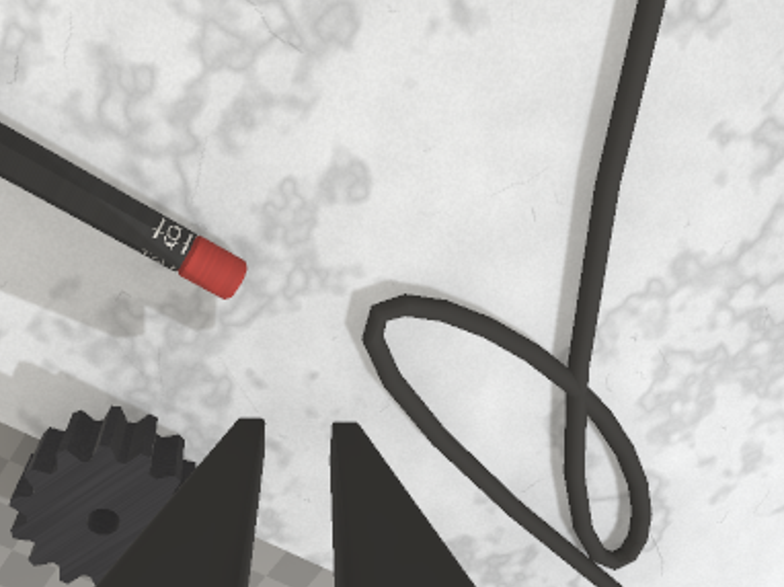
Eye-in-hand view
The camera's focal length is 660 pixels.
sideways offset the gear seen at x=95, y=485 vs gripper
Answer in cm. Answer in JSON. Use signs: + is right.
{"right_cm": -4.8}
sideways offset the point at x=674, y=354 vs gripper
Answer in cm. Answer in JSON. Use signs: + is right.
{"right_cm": 10.1}
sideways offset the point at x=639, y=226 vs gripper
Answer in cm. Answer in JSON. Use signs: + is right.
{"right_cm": 8.3}
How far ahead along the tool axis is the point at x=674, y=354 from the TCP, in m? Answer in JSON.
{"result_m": 0.038}
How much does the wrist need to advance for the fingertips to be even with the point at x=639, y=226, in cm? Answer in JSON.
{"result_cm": 3.4}
